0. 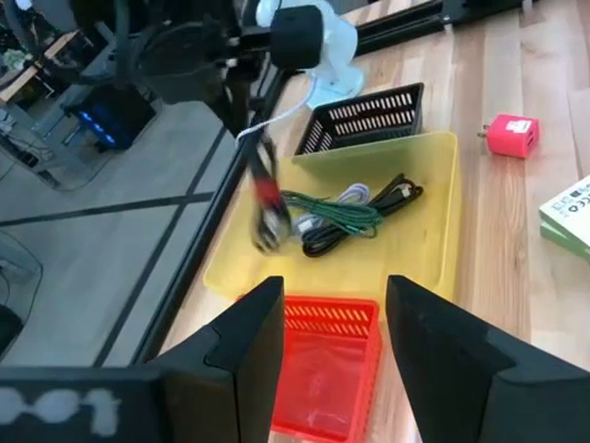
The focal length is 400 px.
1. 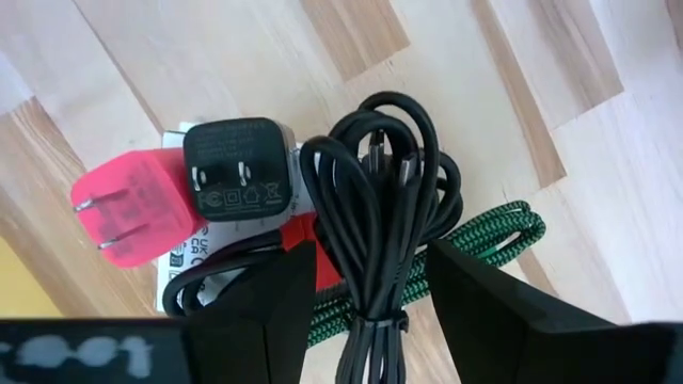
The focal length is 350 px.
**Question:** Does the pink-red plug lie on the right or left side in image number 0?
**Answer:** right

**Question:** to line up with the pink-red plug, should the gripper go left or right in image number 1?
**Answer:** left

